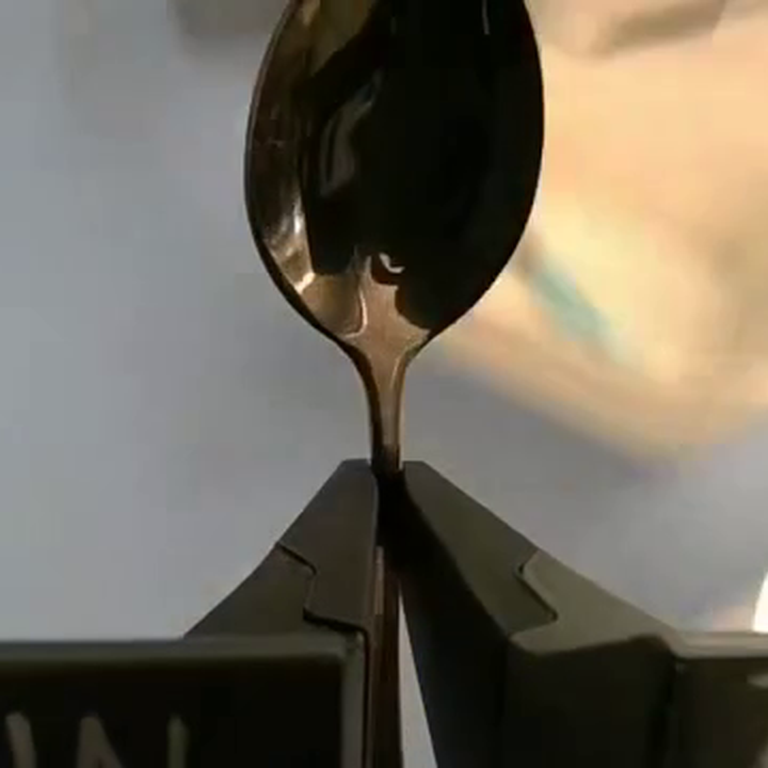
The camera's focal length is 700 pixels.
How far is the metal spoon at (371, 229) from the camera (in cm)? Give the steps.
Real size ≈ 4.1 cm
Endpoints: (252, 229), (523, 229)
Size in pixels = 523 - 252 = 271 px
Distance from the camera = focal length × real size / size in pixels = 700 × 4.1 / 271 = 10.6 cm
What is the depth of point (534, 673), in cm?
5.4
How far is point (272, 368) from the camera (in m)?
0.31
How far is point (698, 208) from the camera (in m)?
0.33
